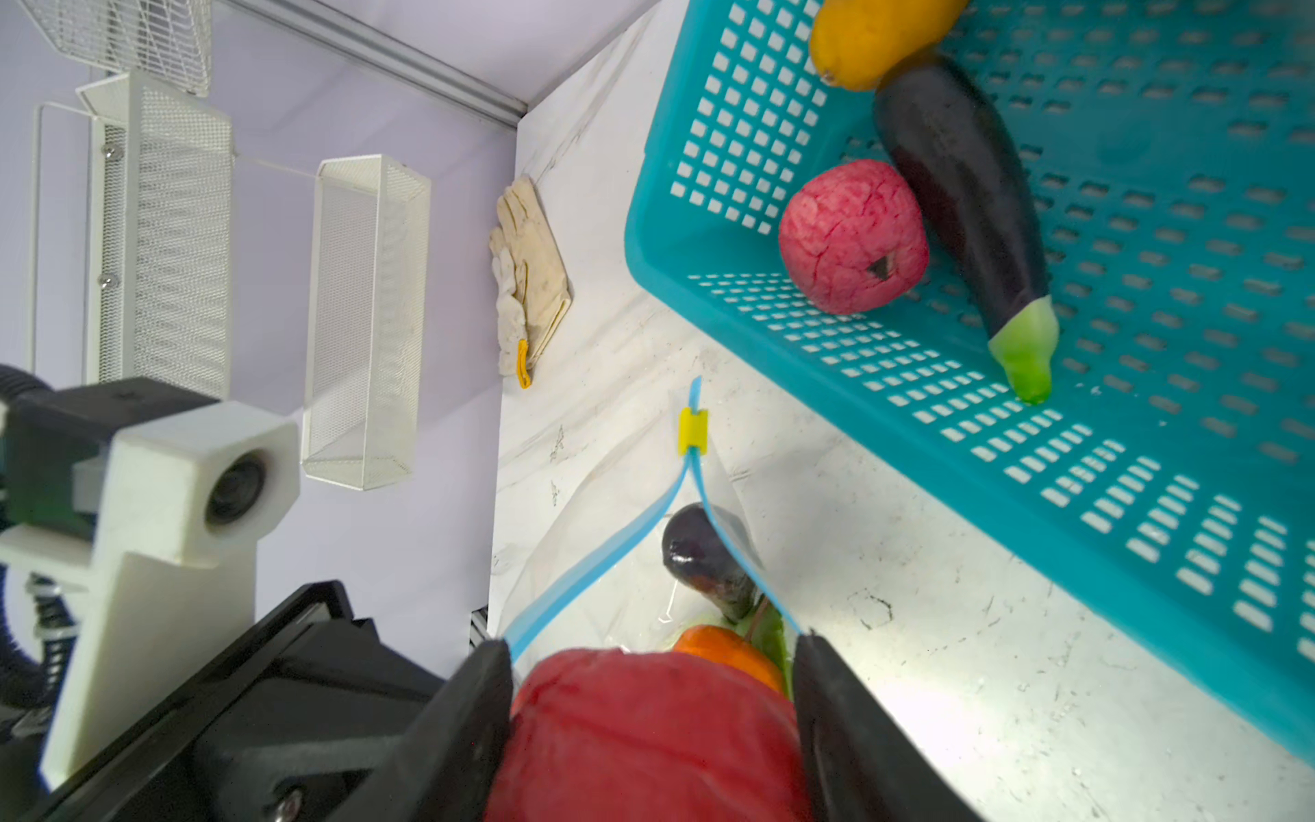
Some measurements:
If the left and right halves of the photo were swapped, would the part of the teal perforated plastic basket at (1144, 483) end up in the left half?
yes
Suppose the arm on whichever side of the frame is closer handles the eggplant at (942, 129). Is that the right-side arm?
yes
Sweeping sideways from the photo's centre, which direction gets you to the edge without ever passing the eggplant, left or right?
left
